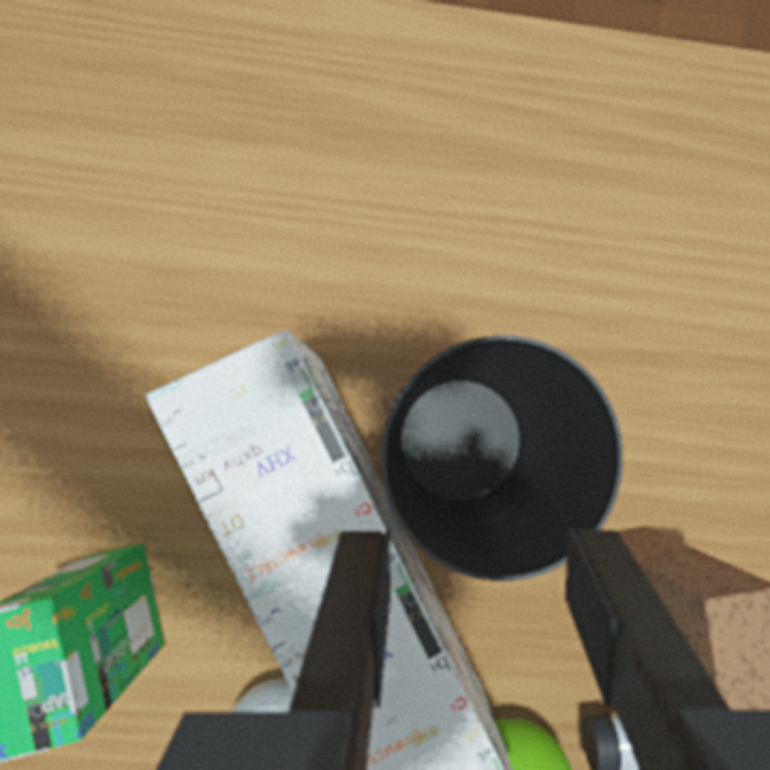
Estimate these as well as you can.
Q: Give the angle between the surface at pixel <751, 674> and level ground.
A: 0 deg
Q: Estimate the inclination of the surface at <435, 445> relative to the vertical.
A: 90 deg
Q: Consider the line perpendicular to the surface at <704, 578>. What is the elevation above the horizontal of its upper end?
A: 0 deg
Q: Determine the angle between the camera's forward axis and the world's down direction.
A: 2 deg
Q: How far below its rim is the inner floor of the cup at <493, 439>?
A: 12.8 cm
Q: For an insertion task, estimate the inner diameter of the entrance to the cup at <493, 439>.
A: 9.6 cm
